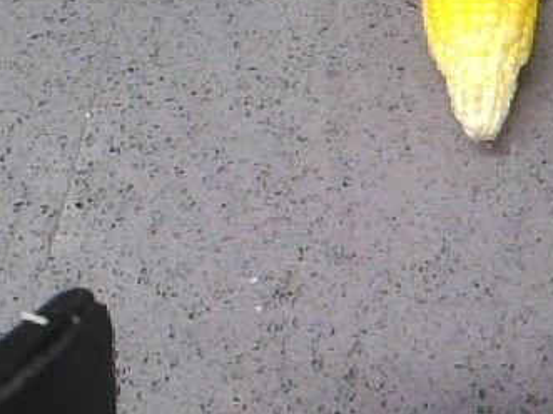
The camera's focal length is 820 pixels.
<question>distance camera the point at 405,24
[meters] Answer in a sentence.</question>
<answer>The point at 405,24 has a depth from the camera of 0.331 meters.</answer>
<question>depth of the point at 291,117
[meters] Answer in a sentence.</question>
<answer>The depth of the point at 291,117 is 0.316 meters.</answer>
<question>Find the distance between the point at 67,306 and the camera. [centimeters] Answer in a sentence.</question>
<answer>Measured from the camera, the point at 67,306 is 11.1 centimeters away.</answer>
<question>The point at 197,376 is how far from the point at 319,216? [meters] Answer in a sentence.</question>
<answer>The segment joining the point at 319,216 and the point at 197,376 has a length of 0.068 meters.</answer>
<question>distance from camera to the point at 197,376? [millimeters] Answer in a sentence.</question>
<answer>The distance from the camera to the point at 197,376 is 277 millimeters.</answer>
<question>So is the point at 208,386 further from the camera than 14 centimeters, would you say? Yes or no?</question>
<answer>yes</answer>
